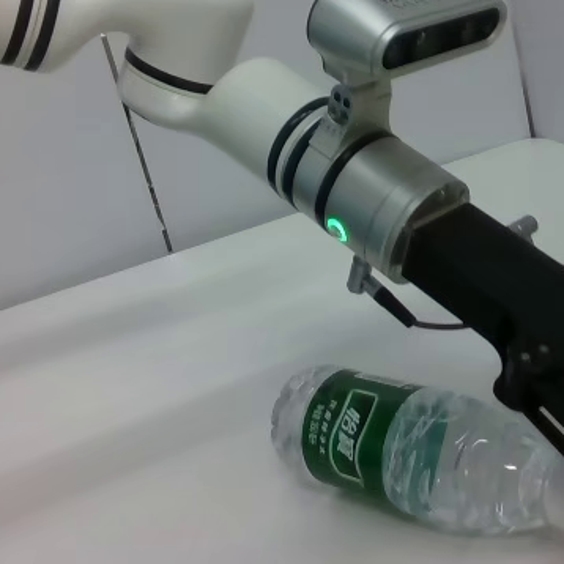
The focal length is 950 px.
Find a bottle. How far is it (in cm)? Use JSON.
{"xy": [427, 454], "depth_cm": 44.1}
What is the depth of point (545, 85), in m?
0.99
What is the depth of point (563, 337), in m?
0.38
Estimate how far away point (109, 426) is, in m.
0.63
